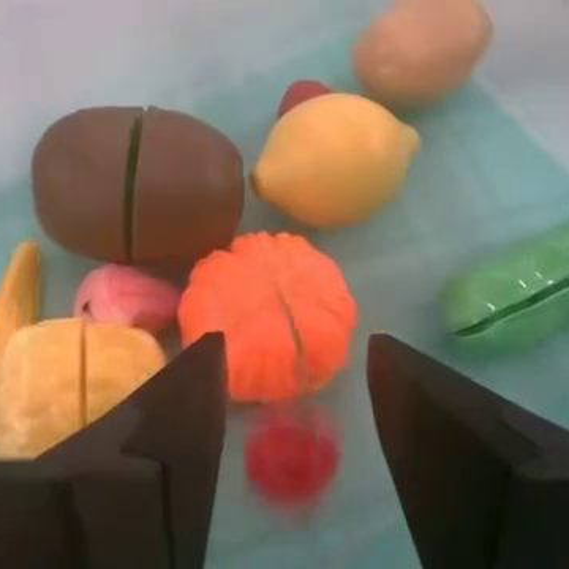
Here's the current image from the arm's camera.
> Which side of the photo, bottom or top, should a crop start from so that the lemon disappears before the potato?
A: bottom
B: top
A: bottom
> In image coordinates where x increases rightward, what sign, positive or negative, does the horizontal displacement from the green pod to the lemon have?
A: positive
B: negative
B: negative
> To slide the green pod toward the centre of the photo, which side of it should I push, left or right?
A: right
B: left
A: right
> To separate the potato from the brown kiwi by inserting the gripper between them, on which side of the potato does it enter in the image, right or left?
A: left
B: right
A: left
